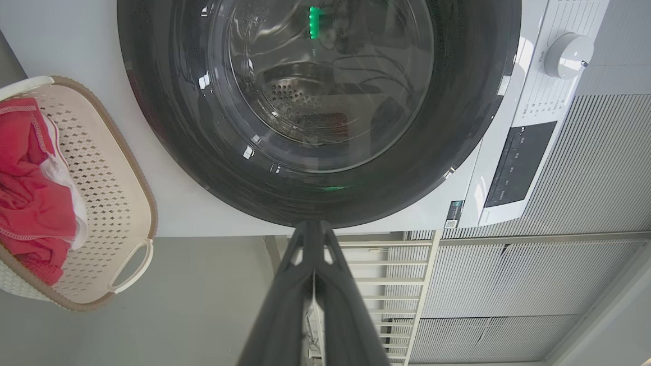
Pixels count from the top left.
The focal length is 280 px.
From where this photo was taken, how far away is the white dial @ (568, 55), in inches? About 14.6 in from the camera.
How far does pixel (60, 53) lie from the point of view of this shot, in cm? Roughly 36.3 cm.
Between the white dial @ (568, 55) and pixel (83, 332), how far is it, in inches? I get 36.5 in.
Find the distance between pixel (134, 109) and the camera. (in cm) 39.8 cm or so.
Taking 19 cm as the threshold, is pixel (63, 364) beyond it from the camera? Yes
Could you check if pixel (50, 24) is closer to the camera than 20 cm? No
